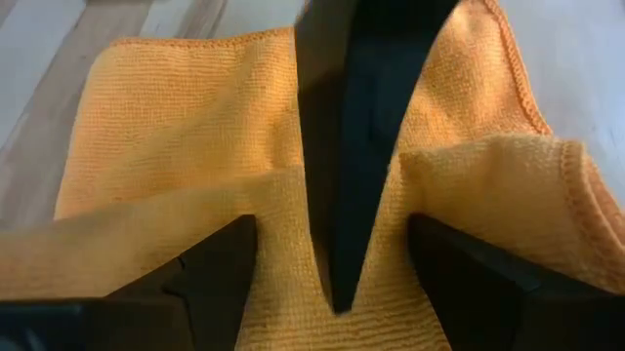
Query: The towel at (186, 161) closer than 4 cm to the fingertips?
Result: No
